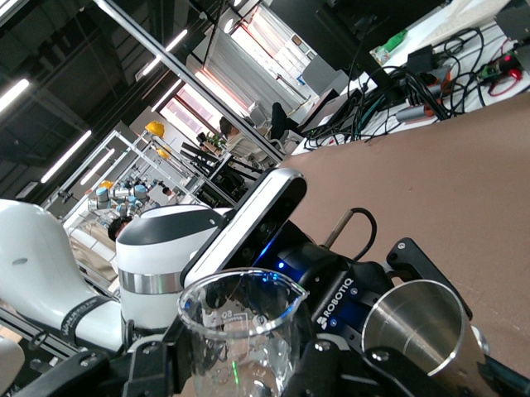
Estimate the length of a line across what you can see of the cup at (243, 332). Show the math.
True size ≈ 4.3 cm
Endpoints: (190, 332), (298, 332)
Size in the image = 298 - 190 = 108 px
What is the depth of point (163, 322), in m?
0.299
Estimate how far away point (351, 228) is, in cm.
62.2
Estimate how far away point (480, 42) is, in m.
0.726
